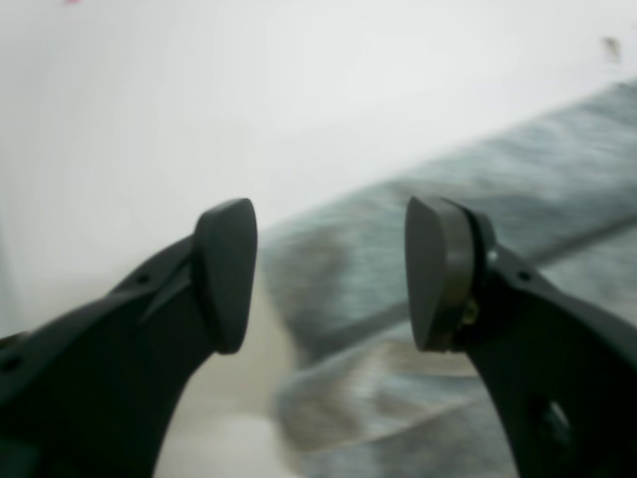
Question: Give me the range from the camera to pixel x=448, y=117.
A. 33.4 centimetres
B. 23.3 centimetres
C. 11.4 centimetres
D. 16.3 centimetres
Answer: D

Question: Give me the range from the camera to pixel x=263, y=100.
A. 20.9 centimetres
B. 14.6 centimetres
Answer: A

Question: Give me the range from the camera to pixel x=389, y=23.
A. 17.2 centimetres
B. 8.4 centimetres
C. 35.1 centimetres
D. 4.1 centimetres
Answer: A

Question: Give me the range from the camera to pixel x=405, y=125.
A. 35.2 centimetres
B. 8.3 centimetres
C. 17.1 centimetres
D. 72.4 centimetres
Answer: C

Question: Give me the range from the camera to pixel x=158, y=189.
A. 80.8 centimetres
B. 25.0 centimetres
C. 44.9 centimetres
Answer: B

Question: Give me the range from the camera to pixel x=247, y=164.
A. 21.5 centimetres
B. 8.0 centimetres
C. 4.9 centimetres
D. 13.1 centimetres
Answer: A

